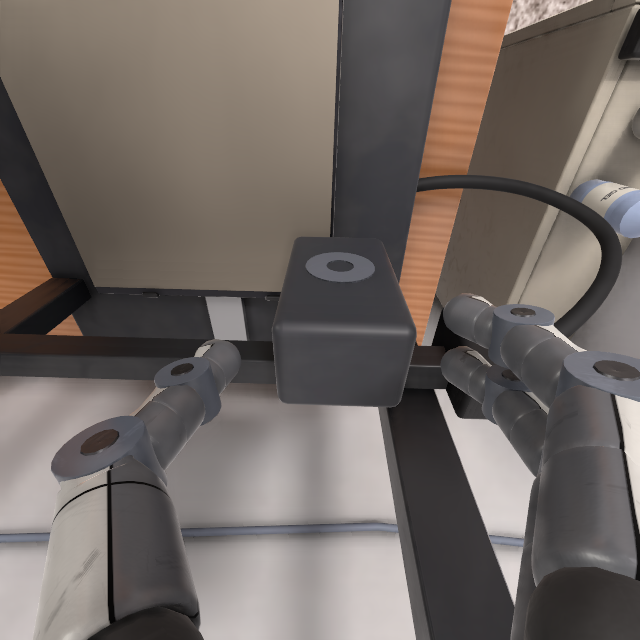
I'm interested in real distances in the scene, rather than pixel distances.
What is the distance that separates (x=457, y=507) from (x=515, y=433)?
3.24 inches

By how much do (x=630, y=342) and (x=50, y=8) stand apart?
62.5 centimetres

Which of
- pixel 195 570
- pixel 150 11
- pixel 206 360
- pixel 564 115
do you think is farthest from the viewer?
pixel 564 115

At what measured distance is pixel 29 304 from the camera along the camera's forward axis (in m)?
0.287

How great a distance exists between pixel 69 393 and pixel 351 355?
0.550 metres

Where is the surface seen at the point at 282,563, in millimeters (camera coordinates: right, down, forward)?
(-38, 247, 313)

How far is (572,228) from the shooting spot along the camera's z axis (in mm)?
381

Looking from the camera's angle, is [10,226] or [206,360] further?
[10,226]

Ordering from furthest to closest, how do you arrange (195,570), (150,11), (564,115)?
(564,115)
(195,570)
(150,11)

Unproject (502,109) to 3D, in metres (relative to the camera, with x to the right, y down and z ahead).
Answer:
(0.278, -0.321, 0.471)

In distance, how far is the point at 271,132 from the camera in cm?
22.1

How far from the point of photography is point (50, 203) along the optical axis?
0.288m

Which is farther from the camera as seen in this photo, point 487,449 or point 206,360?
point 487,449

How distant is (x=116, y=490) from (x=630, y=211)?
0.424 metres

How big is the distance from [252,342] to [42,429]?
436 millimetres

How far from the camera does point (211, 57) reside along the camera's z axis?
0.198m

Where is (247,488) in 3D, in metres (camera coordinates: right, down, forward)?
(-0.088, 0.204, 0.374)

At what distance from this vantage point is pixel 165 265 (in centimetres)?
28.2

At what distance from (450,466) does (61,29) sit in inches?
13.69

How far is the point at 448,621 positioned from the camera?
0.115 metres

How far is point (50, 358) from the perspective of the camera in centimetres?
19.6

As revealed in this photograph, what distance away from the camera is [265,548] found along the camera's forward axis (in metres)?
0.323

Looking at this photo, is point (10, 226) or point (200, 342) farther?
point (10, 226)
